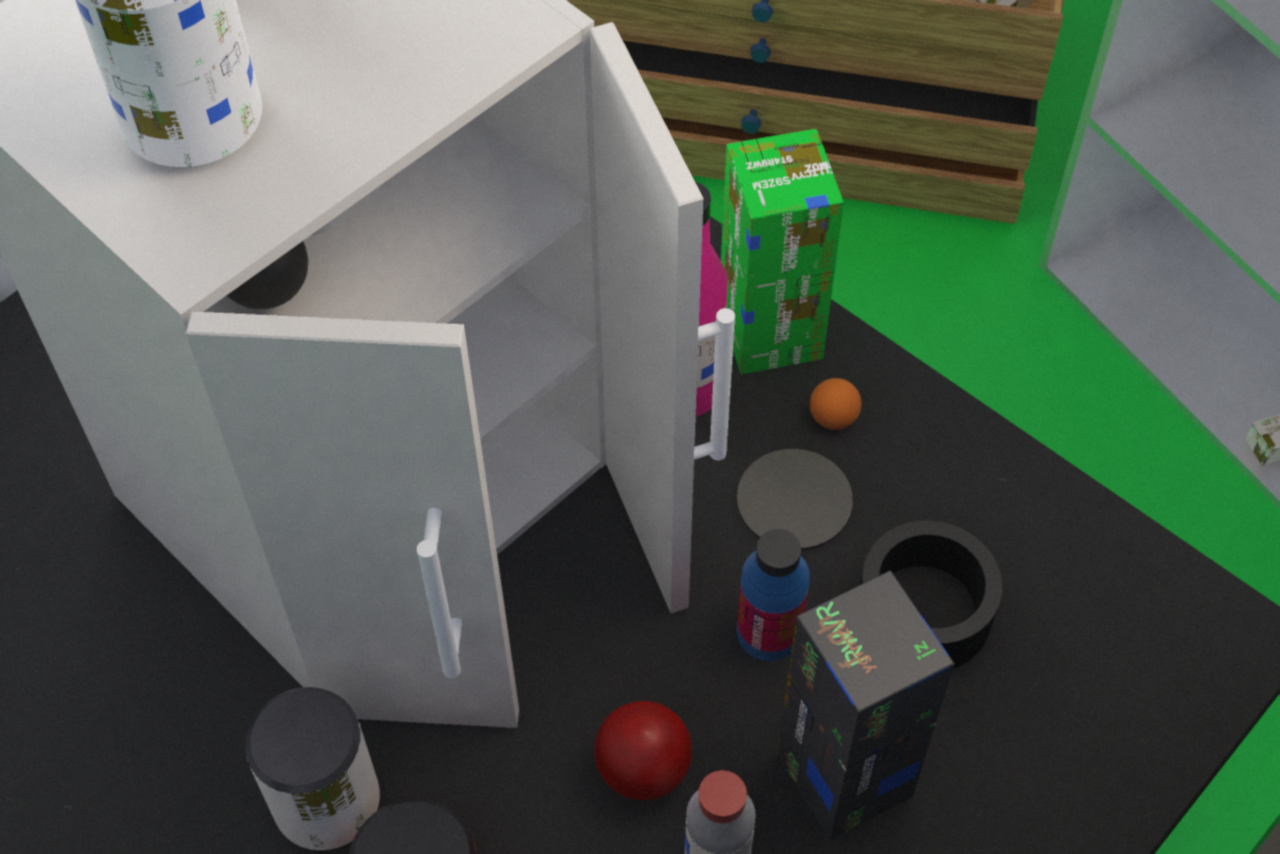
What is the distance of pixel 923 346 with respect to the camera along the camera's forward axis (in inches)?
95.35

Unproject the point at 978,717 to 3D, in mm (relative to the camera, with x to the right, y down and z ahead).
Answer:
(240, 206, 1316)

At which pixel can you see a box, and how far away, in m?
(780, 248), 1.351 m

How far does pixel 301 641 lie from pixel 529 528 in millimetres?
242

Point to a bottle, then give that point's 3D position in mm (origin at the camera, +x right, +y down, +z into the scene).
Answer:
(772, 595), at (90, 115, 1264)

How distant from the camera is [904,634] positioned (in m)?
1.12

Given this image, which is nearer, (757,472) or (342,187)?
(342,187)

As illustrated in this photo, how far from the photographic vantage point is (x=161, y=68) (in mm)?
917

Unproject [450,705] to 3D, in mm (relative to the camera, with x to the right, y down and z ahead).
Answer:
(-131, 193, 1285)

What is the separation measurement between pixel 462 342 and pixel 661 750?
1.362 ft

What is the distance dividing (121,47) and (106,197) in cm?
9.8

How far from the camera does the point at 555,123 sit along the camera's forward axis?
1134 mm

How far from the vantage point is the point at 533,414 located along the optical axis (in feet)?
4.75

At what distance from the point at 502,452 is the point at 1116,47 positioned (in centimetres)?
107.5

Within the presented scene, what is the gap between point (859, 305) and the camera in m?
2.46

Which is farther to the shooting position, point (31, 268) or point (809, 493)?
point (809, 493)

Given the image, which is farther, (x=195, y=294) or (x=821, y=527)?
(x=821, y=527)

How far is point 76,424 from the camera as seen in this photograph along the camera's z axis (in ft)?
4.78

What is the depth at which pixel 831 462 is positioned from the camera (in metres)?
1.43
